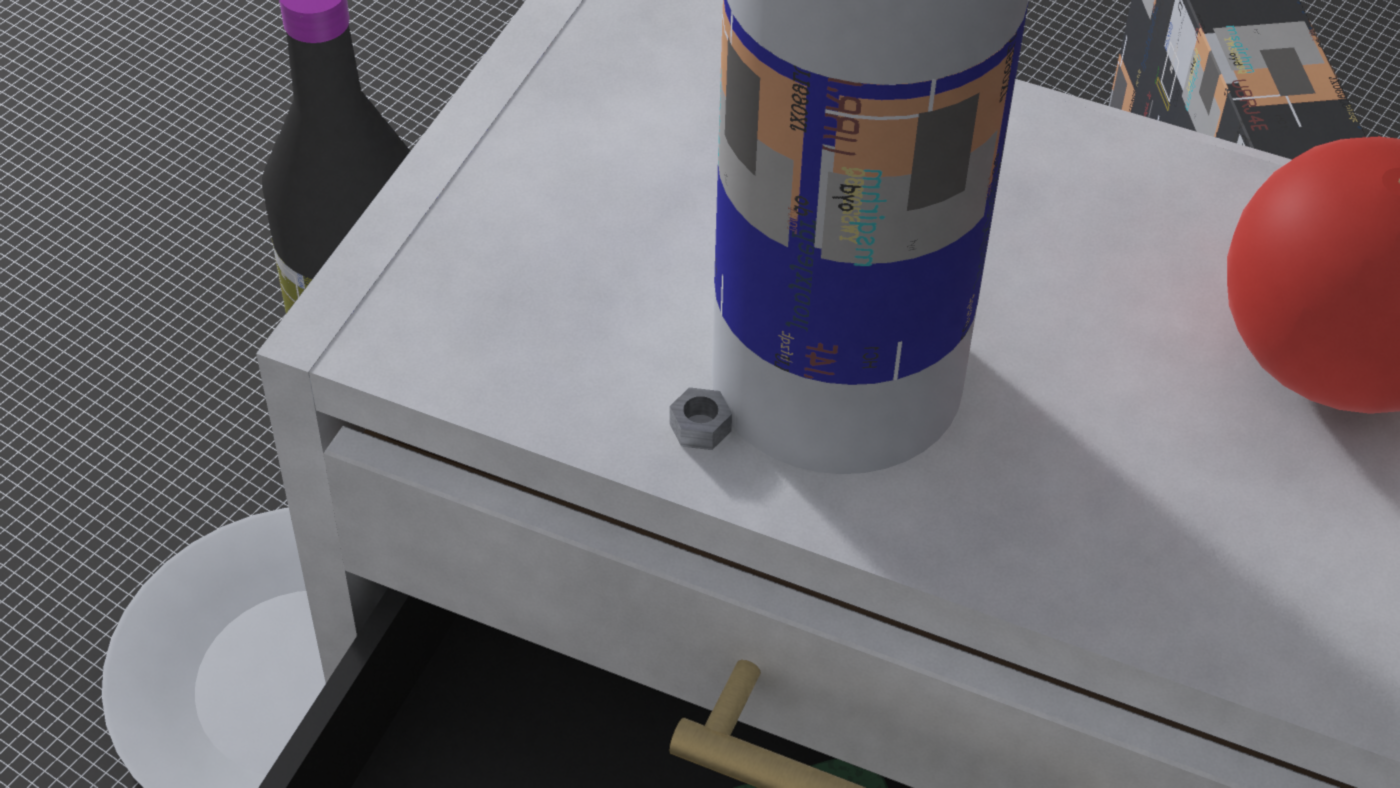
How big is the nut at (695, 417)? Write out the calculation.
Real span ≈ 1.8 cm
Endpoints: (670, 415), (731, 422)
Apparent span = √((731 − 670)² + (422 − 415)²) = 61 px
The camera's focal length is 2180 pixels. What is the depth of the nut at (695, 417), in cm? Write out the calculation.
Distance from the camera = focal length × real span ÷ apparent span = 2180 × 1.8 ÷ 61 = 64.3 cm
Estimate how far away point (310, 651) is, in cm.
110.4
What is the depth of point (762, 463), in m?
0.64
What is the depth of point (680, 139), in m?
0.72
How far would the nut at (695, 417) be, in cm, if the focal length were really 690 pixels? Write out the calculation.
Distance from the camera = focal length × real span ÷ apparent span = 690 × 1.8 ÷ 61 = 20.4 cm
